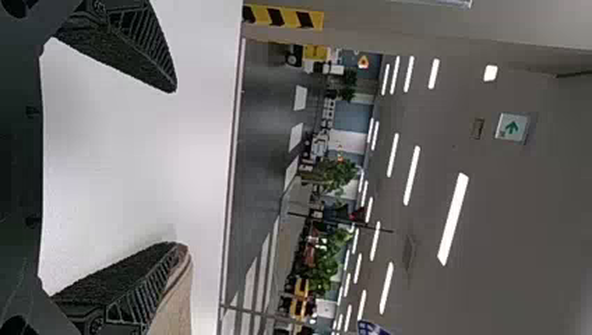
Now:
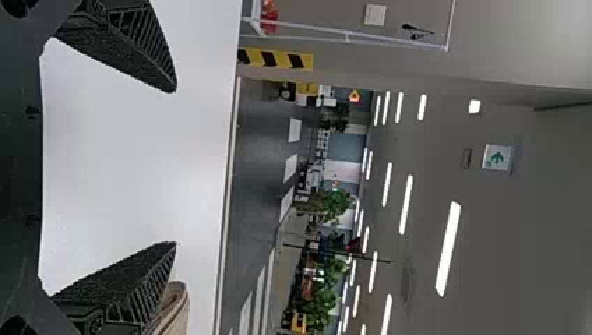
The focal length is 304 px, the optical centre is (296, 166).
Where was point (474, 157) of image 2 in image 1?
[485, 127]
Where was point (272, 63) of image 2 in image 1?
[279, 22]
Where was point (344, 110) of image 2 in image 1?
[350, 79]
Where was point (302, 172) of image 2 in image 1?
[307, 141]
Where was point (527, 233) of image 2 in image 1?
[536, 205]
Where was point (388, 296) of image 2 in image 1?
[390, 264]
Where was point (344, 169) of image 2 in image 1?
[349, 139]
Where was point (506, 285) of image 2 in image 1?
[510, 256]
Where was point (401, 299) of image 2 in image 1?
[402, 267]
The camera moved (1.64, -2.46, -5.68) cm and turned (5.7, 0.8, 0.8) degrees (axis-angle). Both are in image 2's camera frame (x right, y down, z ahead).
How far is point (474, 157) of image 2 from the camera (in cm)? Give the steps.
Match in image 1: (485, 127)
Lens distortion: small
Corrected for the turn = (485, 127) rotated by (-5.7, -0.8, -0.8) degrees = (477, 155)
Parallax in x = 477 - 474 = 3 px, too small to triangulate
Depth by eye ≈ 362.0 cm
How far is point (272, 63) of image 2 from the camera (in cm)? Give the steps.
Match in image 1: (279, 22)
Lens distortion: small
Corrected for the turn = (279, 22) rotated by (-5.7, -0.8, -0.8) degrees = (274, 58)
Parallax in y = 58 - 63 = -5 px, too small to triangulate
Depth by eye ≈ 207.2 cm
